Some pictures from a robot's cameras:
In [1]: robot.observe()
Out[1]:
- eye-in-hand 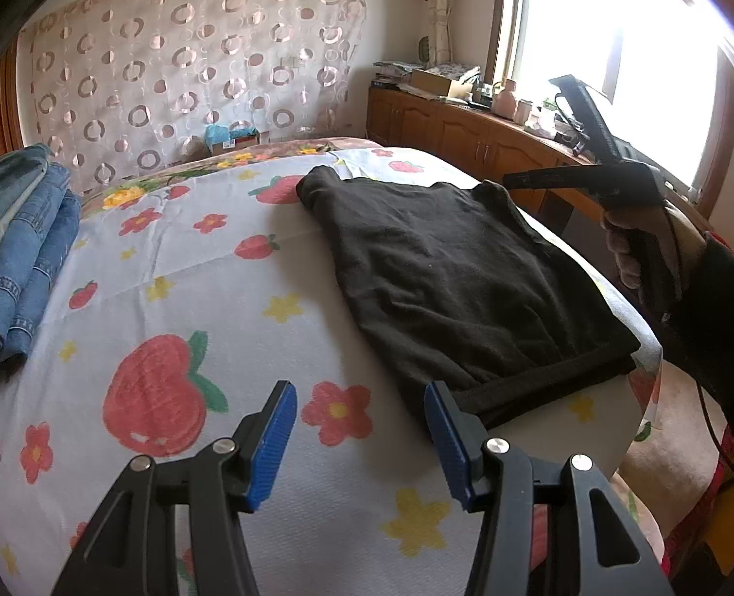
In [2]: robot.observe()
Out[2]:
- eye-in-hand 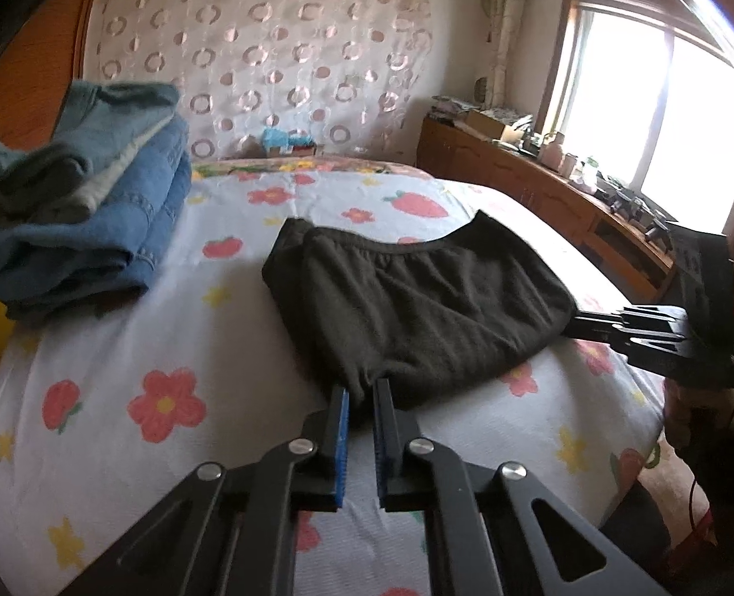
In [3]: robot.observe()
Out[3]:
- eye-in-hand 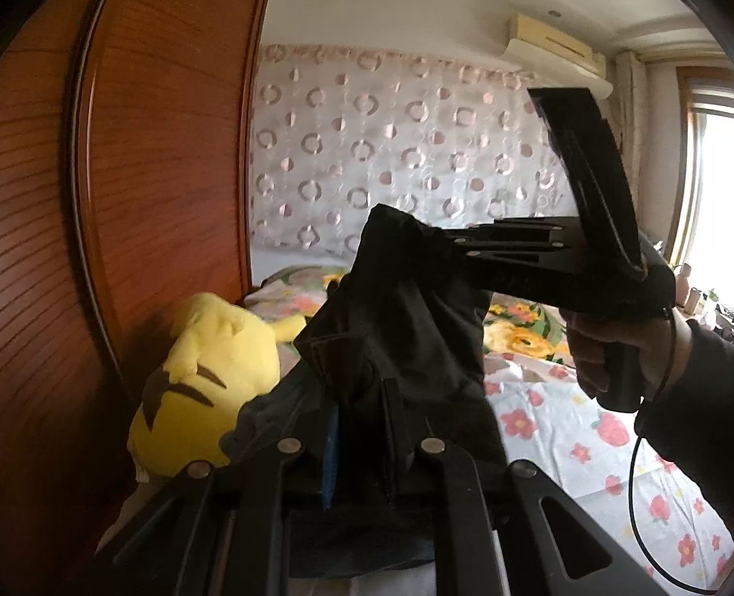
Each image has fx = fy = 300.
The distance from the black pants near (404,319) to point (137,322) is 23.9 inches.
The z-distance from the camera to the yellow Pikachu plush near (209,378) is 17.0 inches.
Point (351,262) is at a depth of 81.5 inches.
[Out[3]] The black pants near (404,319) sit 6.7 inches from the camera.
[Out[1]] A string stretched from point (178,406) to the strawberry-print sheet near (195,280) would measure 3.9 inches.
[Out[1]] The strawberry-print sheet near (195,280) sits 7.5 inches from the camera.
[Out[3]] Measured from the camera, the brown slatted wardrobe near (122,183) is 15.8 inches away.
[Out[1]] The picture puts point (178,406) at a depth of 4.9 inches.
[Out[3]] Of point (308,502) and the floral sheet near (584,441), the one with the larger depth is the floral sheet near (584,441).
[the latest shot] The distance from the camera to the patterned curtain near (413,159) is 69.2 inches.
